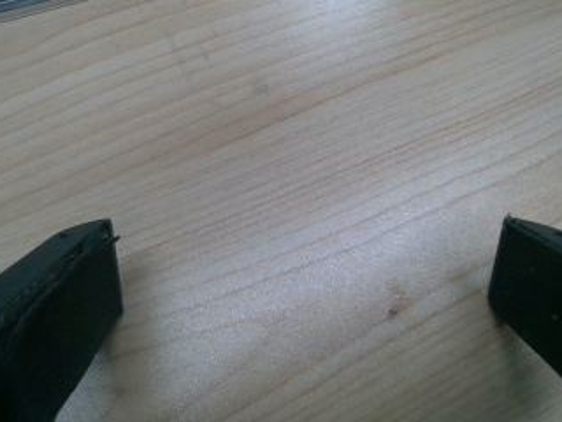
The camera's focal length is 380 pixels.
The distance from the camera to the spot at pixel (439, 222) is four inches.
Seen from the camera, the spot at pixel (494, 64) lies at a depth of five inches.
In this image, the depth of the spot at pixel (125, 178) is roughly four inches.
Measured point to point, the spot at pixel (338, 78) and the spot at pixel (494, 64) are two inches apart.
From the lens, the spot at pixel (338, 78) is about five inches away.
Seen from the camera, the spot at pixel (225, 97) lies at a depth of five inches.
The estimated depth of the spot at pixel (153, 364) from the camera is four inches.
